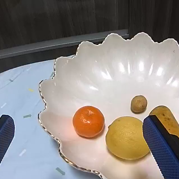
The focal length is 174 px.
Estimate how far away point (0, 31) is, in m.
0.55
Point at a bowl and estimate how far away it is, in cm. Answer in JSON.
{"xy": [137, 58], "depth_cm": 33.2}
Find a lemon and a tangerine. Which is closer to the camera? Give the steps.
Lemon: at (126, 138), depth ≈ 18.4 cm
Tangerine: at (88, 121), depth ≈ 22.8 cm
Depths: 18.4 < 22.8
Closer: lemon
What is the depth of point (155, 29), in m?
0.61
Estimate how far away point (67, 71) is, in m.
0.30
